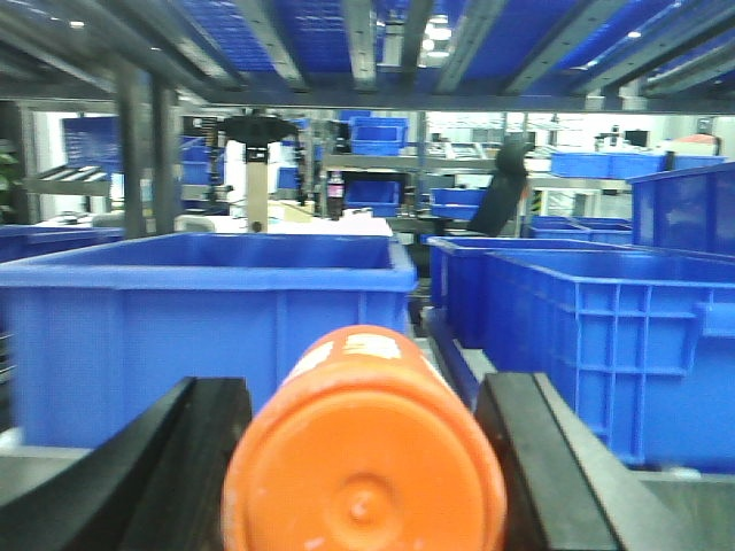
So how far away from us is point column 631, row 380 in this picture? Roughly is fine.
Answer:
49cm
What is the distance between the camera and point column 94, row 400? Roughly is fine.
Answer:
47cm
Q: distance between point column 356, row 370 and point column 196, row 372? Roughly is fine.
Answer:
41cm
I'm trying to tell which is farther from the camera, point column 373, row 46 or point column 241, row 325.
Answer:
point column 373, row 46
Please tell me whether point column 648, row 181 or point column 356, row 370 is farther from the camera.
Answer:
point column 648, row 181
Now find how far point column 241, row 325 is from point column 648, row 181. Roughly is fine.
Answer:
86cm
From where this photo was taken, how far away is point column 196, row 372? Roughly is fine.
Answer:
47cm
